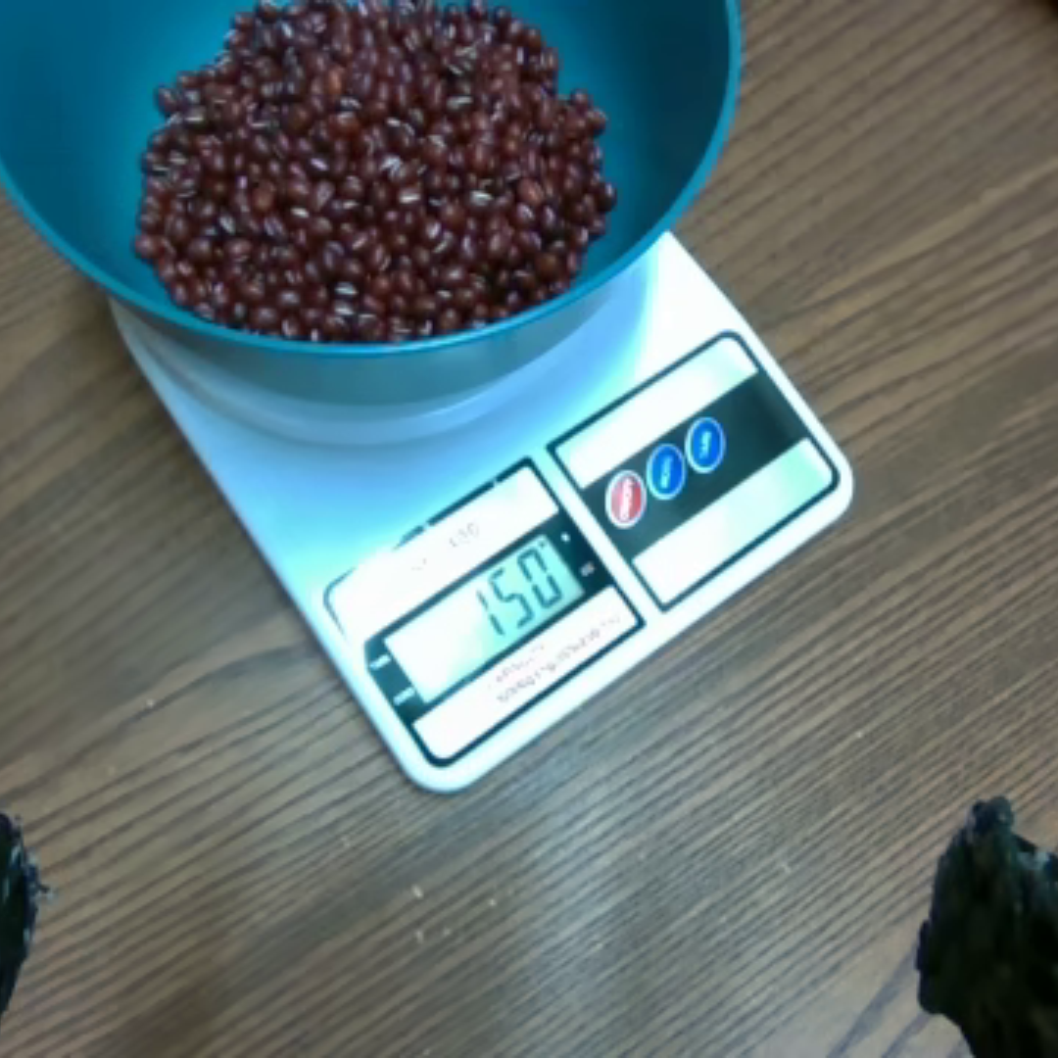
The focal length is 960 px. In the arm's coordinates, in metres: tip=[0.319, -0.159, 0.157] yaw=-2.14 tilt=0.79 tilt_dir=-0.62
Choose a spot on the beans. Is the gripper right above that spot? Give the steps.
Beans: pixel (377, 160)
Spot straight below the gripper: (459, 865)
Error right in the picture ~ -0.026 m
Error up in the picture ~ 0.166 m
Picture right, in the arm's axes = (cos(yaw), sin(yaw)) = (cos(-2.14), sin(-2.14)) = (-0.539, -0.842)
Picture up, in the arm's axes = (-sin(yaw), cos(yaw)) = (0.842, -0.539)
Move = error right * picture right + error up * picture up = -0.026 * (-0.539, -0.842) + 0.166 * (0.842, -0.539) = (0.154, -0.068) m
Target = tip + move = (0.319, -0.159) + (0.154, -0.068) = (0.473, -0.227) m
Distance to move = sqrt(0.154**2 + (-0.068)**2) = 0.168 m
Lined up (within 0.02 m)? 0.168 >= 0.02, so no
